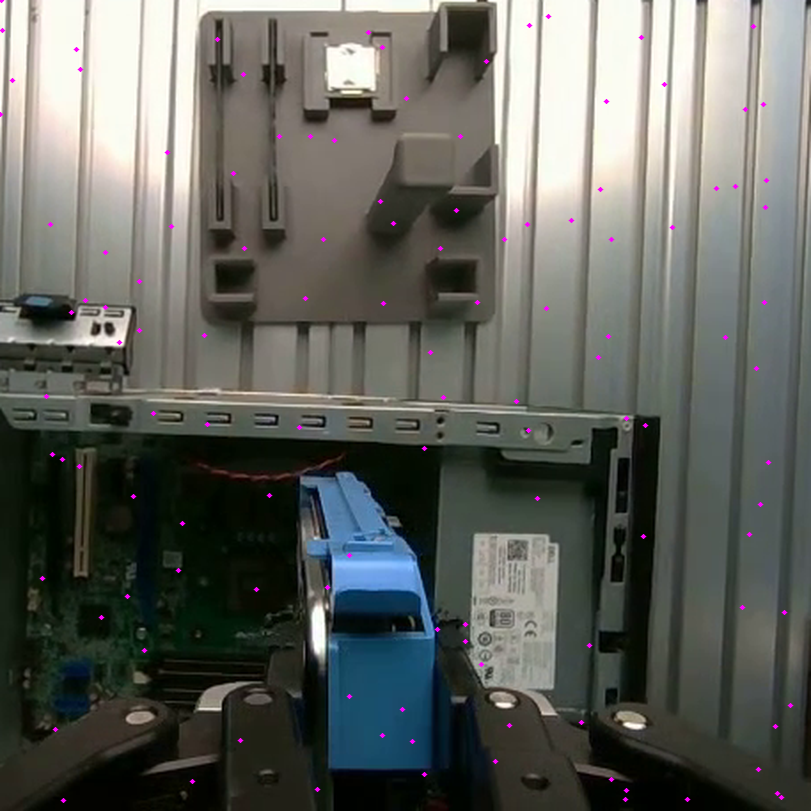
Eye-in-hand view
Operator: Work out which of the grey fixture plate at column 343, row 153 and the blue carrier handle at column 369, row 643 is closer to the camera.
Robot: the blue carrier handle
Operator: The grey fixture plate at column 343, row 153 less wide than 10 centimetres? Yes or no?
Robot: no
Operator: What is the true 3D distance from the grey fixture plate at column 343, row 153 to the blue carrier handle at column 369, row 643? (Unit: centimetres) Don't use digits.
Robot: forty-two centimetres
